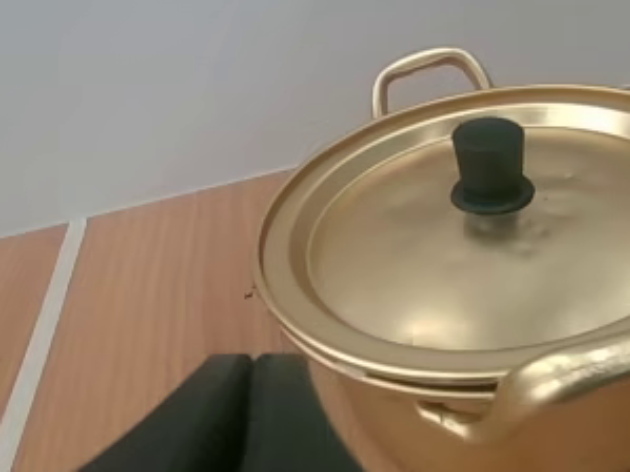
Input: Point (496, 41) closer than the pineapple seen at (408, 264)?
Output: The camera can't see the pineapple from here.
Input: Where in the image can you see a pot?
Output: (519, 315)
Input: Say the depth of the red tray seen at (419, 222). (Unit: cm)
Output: I don't see a red tray.
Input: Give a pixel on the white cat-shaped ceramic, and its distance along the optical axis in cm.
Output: I don't see the white cat-shaped ceramic anywhere in the frame.
